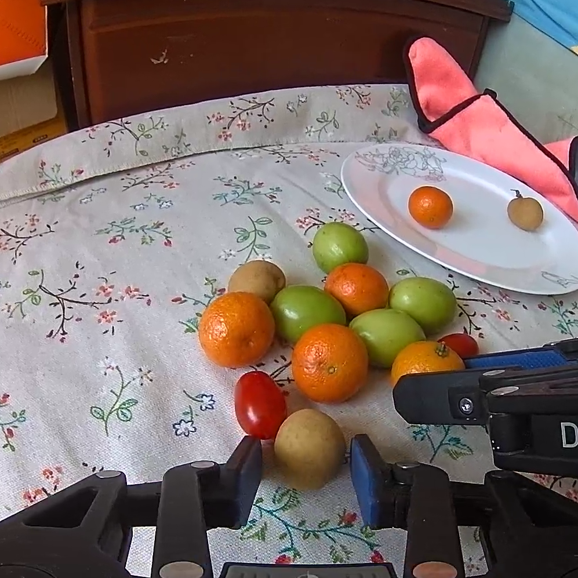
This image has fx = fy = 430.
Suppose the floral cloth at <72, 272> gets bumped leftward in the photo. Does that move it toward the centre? No.
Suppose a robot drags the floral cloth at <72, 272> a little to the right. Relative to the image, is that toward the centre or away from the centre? Toward the centre.
